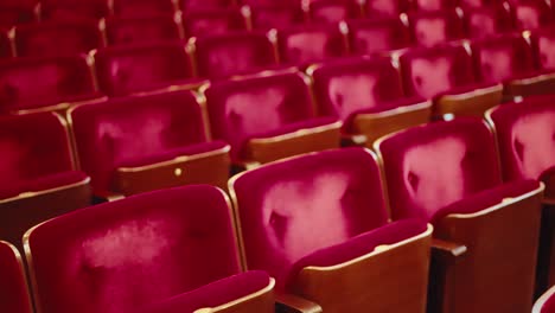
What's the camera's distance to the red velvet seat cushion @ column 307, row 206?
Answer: 3.03 m
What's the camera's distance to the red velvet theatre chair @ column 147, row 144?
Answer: 3.73 m
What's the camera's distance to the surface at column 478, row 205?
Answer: 2.98 m
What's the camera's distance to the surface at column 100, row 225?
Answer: 2.69 m
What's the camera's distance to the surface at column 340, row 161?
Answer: 3.08 m
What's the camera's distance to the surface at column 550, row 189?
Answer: 3.34 m
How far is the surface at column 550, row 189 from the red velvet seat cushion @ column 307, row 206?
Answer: 0.85 m
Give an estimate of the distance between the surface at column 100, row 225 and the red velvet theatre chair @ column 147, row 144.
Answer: 1.06 m
